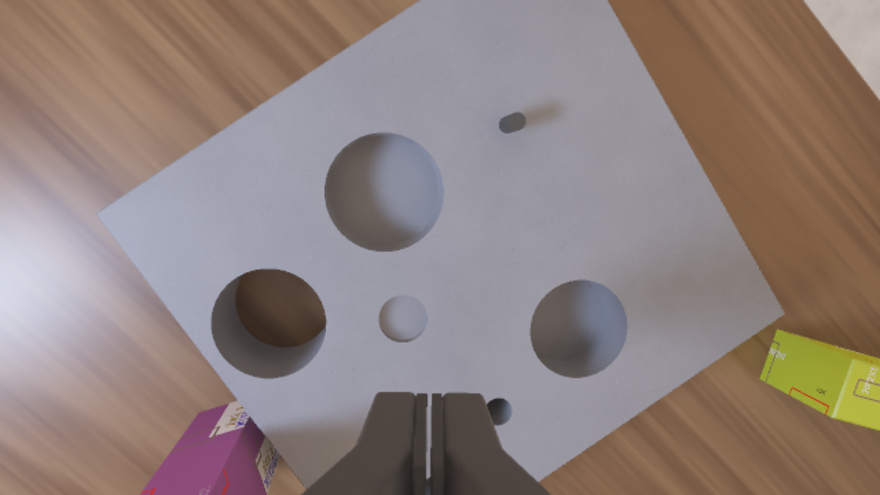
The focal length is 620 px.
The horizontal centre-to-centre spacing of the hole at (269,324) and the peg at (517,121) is 105 mm.
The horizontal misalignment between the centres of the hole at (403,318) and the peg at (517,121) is 75 mm.
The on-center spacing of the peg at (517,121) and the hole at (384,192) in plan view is 48 mm.
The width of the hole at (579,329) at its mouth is 36 mm.
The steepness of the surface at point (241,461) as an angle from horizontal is 90 degrees.
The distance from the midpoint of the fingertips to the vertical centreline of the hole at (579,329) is 61 mm.
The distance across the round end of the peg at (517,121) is 6 mm.
